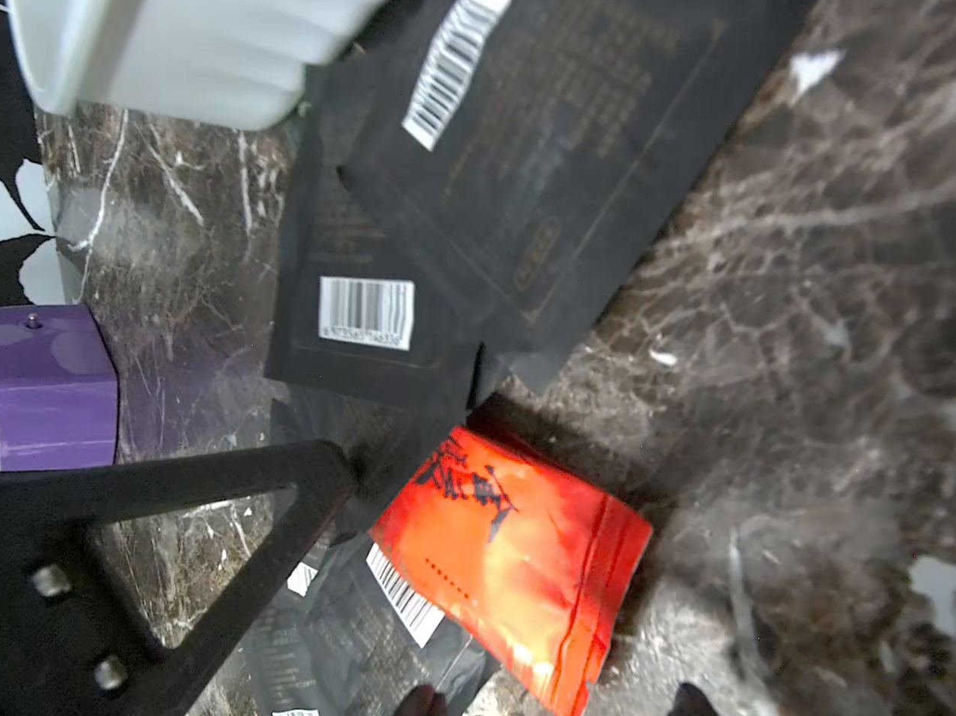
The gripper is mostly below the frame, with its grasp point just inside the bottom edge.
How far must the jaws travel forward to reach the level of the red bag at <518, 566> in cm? 2.7 centimeters.
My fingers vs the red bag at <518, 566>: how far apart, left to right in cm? 0.7 centimeters to the left.
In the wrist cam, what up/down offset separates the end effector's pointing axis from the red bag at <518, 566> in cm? 0.6 centimeters up.
